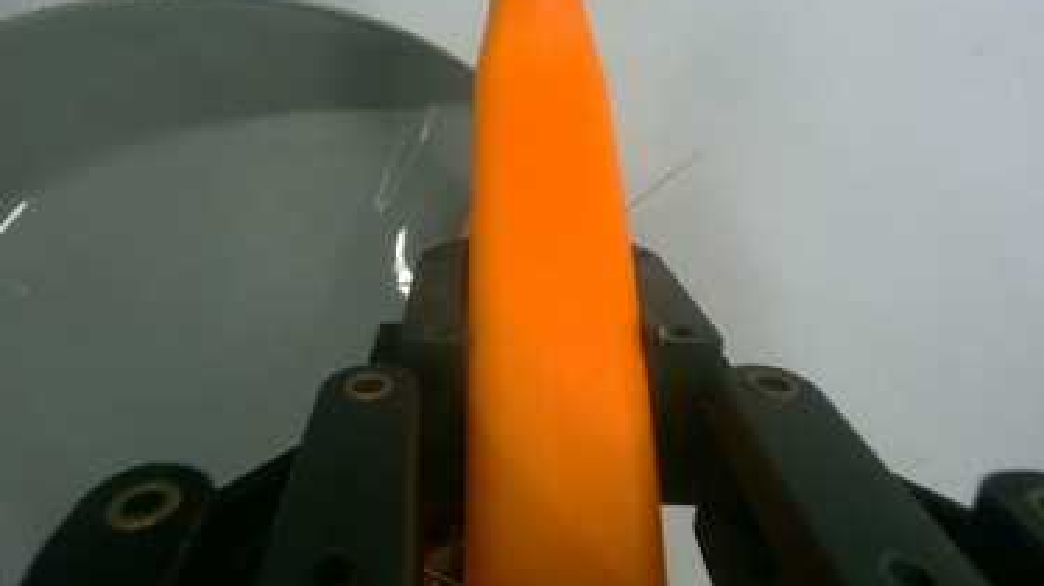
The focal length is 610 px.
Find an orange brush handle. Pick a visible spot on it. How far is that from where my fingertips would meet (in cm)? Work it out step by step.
Where the fingertips would meet: at (527, 291), depth ~ 11.2 cm
Orange brush handle: at (565, 506), depth ~ 6.8 cm
Ahead = object depth - fingertip depth = 6.8 - 11.2 = -4.4 cm
Right of the fingertips ~ 0.1 cm
Down from the fingertips ~ 2.2 cm
Straight-line distance = sqrt(ahead**2 + right**2 + down**2) = sqrt((-4.4)**2 + 0.1**2 + 2.2**2) = 4.9 cm
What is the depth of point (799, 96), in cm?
18.3
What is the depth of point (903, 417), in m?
0.140
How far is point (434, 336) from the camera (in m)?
0.078
